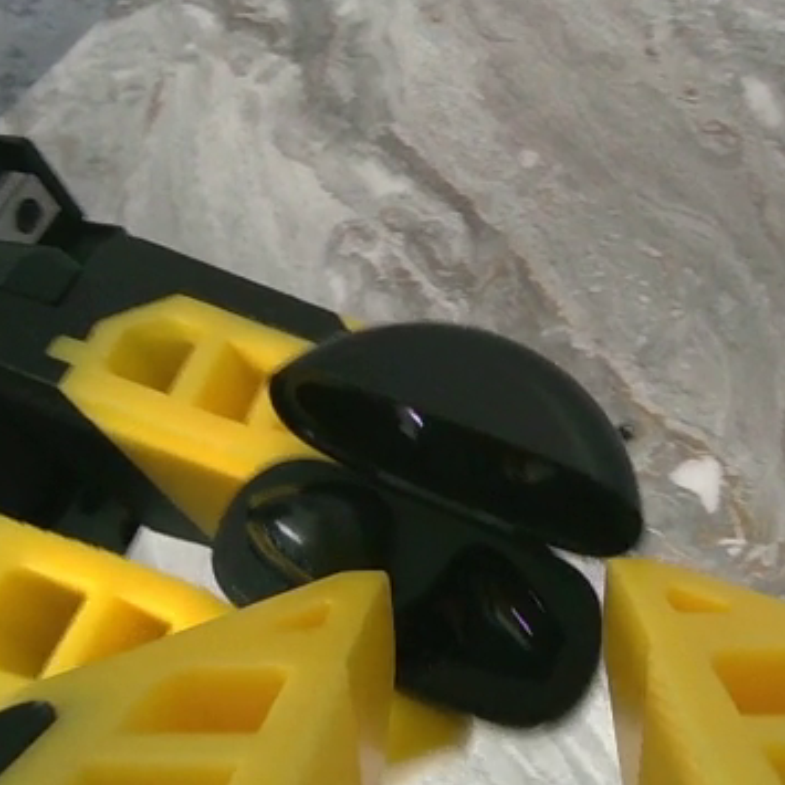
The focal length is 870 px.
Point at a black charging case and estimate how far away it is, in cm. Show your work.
Position in the image: (476, 454)
Endpoints: (395, 631), (499, 337)
Span in pixels = sqrt((499 - 395)^2 + (631 - 337)^2) = 312 px
Real span: about 3.5 cm
Depth = focal length * real span / span in pixels = 870 * 3.5 / 312 = 9.8 cm
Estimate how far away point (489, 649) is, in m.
0.097
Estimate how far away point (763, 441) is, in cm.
33.6
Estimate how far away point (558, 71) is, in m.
0.452
